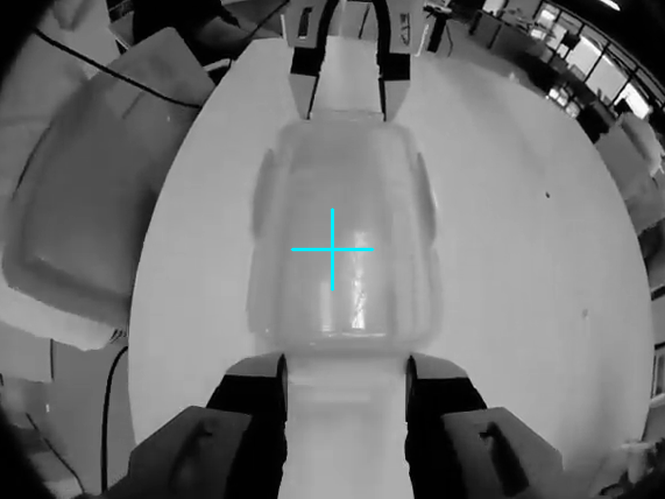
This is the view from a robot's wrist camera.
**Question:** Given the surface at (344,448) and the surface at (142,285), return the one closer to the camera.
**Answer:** The surface at (344,448)

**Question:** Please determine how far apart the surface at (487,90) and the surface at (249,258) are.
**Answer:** 0.644 m

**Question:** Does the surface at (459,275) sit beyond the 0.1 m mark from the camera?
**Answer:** Yes

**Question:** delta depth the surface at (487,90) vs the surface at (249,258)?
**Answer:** 0.197 m

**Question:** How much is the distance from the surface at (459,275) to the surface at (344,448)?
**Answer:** 0.206 m

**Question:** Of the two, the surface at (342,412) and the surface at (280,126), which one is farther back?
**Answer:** The surface at (280,126)

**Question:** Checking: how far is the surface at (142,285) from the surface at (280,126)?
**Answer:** 0.266 m

